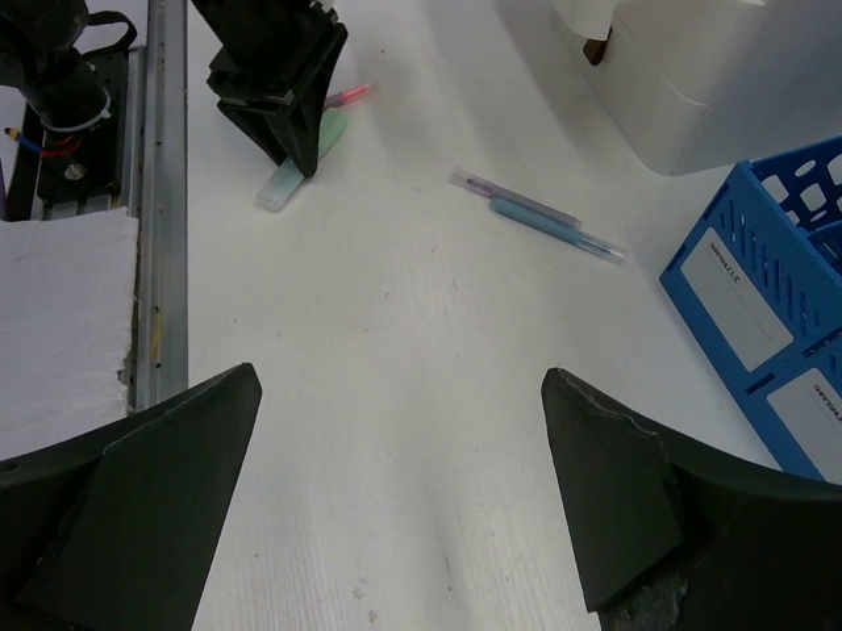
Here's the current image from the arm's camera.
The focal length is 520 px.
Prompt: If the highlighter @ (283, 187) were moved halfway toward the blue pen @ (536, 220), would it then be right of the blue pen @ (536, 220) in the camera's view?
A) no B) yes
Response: A

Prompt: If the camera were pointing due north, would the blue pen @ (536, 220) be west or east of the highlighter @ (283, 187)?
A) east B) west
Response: A

